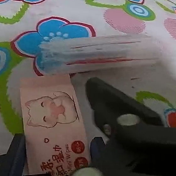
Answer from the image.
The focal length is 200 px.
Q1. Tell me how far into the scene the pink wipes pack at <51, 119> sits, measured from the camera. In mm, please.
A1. 125 mm.

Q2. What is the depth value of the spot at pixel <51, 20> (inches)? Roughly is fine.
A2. 8 in.

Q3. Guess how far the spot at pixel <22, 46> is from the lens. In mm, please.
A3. 176 mm.

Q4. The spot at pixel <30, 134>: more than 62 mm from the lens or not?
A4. Yes.

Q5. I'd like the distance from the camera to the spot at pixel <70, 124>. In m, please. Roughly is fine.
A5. 0.13 m.

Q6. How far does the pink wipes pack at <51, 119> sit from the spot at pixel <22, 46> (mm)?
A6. 89 mm.

